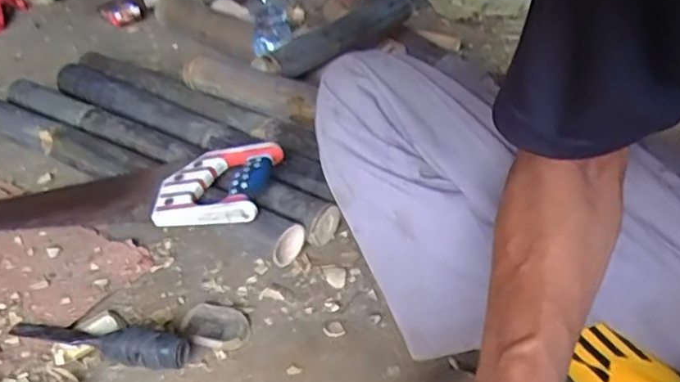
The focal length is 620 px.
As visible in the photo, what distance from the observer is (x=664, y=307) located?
44.8cm

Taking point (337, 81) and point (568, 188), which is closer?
point (568, 188)

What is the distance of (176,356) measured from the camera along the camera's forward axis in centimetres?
57.1

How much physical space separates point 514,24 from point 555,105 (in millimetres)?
974

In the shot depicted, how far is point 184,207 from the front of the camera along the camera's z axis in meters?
0.704

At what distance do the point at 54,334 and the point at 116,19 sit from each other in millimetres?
889

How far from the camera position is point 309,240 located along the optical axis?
2.378ft

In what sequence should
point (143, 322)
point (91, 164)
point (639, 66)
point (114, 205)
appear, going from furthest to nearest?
point (91, 164) → point (114, 205) → point (143, 322) → point (639, 66)

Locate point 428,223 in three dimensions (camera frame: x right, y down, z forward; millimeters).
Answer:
(70, 27, 503)

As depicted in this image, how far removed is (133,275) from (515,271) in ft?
1.590

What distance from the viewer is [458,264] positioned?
50.6cm

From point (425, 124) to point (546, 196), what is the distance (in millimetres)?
132

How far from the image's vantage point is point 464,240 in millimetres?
498

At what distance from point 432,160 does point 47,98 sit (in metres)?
0.746

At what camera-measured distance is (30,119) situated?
3.051 ft

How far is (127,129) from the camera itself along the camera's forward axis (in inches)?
34.64

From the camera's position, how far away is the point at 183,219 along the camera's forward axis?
2.323 ft

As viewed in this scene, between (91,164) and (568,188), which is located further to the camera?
(91,164)

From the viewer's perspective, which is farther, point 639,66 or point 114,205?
point 114,205

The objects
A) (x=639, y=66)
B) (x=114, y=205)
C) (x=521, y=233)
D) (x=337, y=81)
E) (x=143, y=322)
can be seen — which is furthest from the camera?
(x=114, y=205)

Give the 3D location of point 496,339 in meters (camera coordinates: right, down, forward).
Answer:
(0.082, 0.078, 0.331)

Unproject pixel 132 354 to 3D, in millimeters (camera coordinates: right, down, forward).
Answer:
(-199, 157, 576)

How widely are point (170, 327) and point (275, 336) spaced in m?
0.112
